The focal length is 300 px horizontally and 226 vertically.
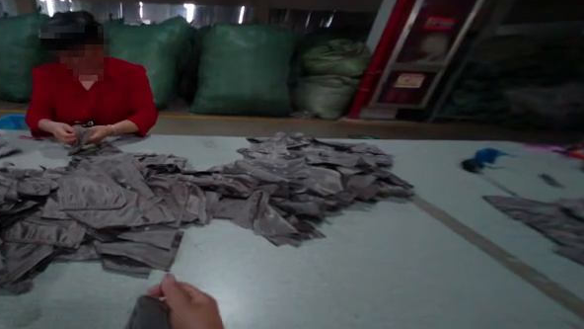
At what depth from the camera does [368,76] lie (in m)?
5.268

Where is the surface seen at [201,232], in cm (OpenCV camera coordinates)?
(-17.5, 18.3, 59.7)

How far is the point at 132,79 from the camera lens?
101.7cm

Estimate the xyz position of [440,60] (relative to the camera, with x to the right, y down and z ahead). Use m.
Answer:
(2.106, -2.145, 5.785)

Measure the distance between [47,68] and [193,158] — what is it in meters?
0.702

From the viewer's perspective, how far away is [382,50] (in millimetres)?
5047

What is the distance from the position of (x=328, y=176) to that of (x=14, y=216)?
69.2 cm

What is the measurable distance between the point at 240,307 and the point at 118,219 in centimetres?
28.2

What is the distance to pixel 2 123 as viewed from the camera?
1.512 m

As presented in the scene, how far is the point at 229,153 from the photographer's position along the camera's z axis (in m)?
1.096

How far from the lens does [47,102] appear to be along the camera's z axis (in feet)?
2.914

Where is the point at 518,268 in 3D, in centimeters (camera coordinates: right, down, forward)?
(37.9, 24.8, 76.3)

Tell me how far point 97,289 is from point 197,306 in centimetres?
21.6

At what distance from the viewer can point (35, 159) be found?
69.1 cm

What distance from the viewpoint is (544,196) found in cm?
121.7

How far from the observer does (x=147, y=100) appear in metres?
1.055
